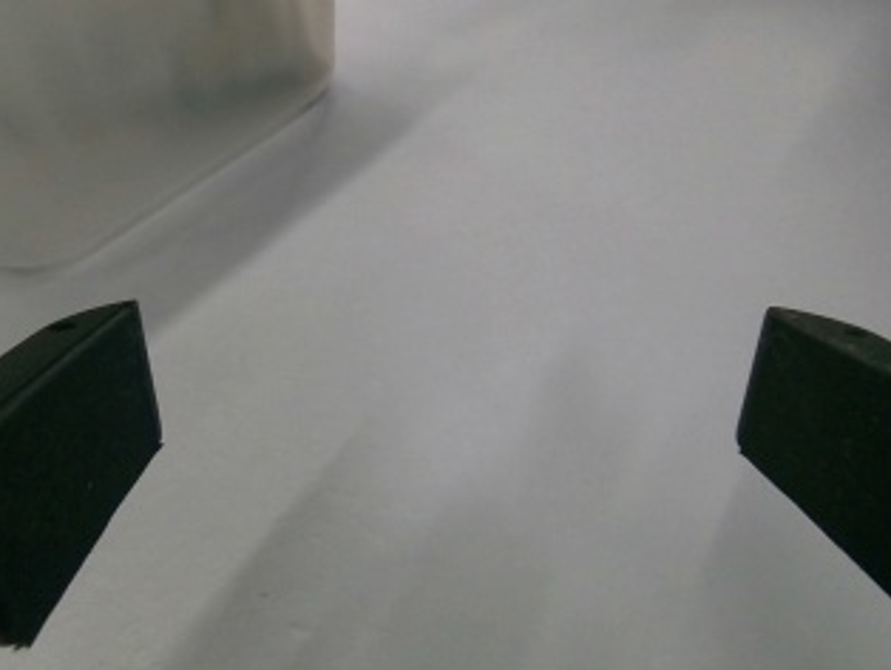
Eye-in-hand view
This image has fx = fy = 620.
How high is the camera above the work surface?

The camera is at 12.5cm.

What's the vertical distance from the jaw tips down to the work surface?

I'd estimate 3.0cm.

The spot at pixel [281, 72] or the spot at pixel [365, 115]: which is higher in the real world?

It's the spot at pixel [281, 72].

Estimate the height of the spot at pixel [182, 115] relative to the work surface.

Its height is 2.6cm.

